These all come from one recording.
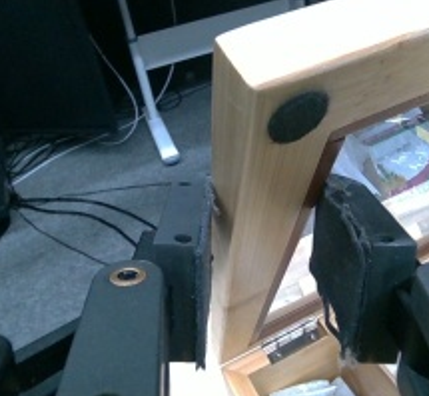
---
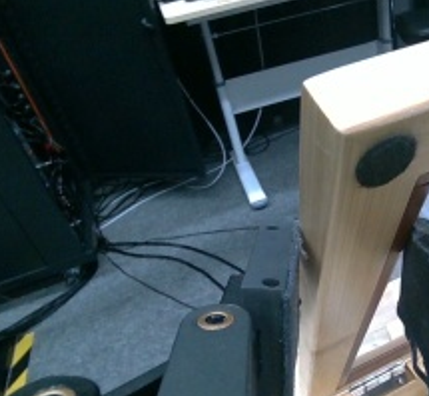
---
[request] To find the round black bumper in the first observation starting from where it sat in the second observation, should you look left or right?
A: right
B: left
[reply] B
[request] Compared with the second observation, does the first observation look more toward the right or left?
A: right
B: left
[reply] A
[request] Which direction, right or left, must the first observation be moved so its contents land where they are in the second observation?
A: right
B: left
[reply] A
